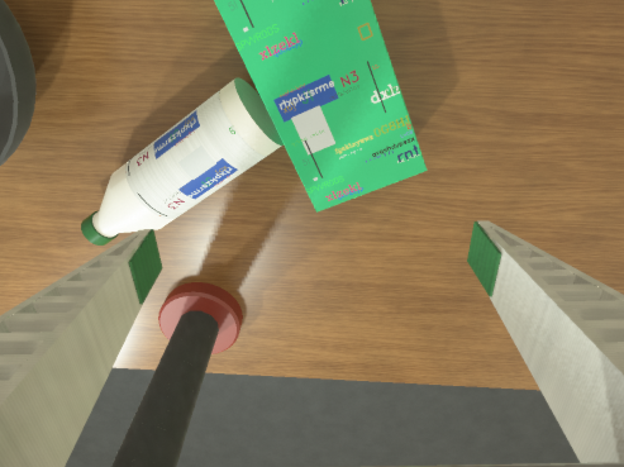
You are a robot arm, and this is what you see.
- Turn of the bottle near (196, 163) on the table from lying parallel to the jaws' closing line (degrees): 33
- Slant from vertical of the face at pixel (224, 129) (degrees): 76
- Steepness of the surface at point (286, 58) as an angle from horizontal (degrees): 0
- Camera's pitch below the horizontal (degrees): 60
